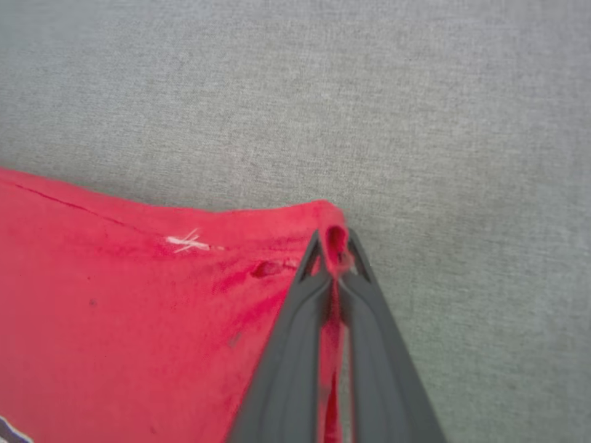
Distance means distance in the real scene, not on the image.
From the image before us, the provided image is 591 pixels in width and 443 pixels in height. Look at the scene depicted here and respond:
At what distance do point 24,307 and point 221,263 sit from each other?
0.123 m

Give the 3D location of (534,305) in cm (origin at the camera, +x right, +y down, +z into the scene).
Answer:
(10.4, 3.7, 11.9)

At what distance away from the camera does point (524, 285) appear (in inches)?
4.79

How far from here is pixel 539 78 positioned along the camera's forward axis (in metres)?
0.139

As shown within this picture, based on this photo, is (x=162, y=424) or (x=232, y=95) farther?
(x=232, y=95)

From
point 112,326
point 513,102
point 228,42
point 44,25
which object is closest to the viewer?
point 513,102

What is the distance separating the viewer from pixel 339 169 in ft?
0.499

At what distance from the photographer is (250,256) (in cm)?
14.7

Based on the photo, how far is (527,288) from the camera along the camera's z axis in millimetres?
121

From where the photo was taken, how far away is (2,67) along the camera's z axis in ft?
0.797

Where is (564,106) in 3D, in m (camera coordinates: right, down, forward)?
(0.134, -0.058, 0.133)

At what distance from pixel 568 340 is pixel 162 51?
0.274 m

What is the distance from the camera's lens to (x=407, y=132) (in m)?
0.148

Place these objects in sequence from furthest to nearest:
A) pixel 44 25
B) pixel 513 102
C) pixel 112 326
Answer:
pixel 44 25 > pixel 112 326 > pixel 513 102

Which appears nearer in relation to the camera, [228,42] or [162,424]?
[162,424]

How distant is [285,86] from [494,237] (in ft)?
0.445

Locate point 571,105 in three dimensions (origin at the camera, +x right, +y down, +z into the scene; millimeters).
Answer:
(138, -59, 132)

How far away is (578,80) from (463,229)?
0.102 m

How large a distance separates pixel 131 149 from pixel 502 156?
0.204 m

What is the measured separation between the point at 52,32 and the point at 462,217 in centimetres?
32.0

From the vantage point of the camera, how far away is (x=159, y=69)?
0.198 metres

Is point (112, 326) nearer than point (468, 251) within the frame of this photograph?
No

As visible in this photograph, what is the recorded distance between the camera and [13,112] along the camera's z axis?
0.223 meters
